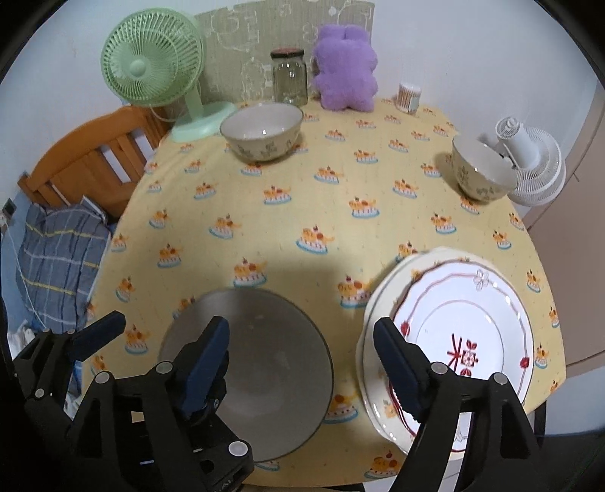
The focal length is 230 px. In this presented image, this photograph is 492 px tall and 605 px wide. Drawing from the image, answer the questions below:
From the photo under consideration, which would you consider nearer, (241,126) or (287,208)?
(287,208)

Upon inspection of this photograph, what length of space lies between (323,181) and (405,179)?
0.128m

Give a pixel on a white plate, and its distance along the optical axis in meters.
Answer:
(465, 325), 0.181 meters

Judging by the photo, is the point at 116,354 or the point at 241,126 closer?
the point at 116,354

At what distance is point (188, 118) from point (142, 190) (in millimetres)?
225

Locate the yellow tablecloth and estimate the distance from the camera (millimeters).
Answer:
(324,211), 287 millimeters

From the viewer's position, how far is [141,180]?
350mm

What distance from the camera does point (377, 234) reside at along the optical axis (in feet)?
0.876

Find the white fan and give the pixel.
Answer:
[529, 166]

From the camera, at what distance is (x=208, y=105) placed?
1.479ft

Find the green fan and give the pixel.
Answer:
(151, 64)

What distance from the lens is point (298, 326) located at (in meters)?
0.150

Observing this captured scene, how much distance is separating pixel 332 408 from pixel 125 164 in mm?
859

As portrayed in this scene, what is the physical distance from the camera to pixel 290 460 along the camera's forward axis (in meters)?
0.153

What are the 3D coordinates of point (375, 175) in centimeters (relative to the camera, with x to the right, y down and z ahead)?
(11.2, -12.6, 31.9)

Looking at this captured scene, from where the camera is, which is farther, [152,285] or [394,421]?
[152,285]

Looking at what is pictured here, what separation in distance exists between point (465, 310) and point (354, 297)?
11.9 cm

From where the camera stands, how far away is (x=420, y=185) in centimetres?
30.7

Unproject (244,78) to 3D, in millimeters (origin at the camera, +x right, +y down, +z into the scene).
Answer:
(-140, -447, 437)

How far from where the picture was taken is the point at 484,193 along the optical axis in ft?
0.811

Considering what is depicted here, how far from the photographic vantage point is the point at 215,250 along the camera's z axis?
10.52 inches
